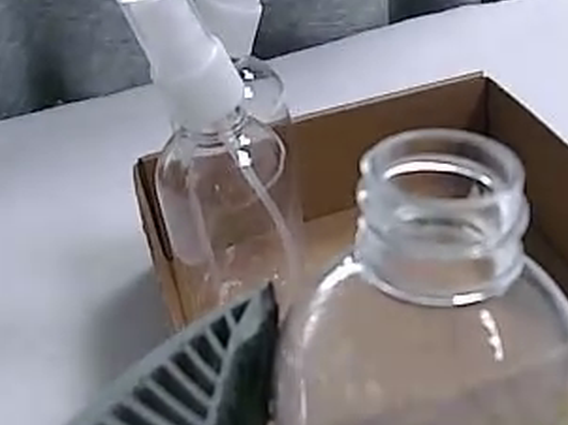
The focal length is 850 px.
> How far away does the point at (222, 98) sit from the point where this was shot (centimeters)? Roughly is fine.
24
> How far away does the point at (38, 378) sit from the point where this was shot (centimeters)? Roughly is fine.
32
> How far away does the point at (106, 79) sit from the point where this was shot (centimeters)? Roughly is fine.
49
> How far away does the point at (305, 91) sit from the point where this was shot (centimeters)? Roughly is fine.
47
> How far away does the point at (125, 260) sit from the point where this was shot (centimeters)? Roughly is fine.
36
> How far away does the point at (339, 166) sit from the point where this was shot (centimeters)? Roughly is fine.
36
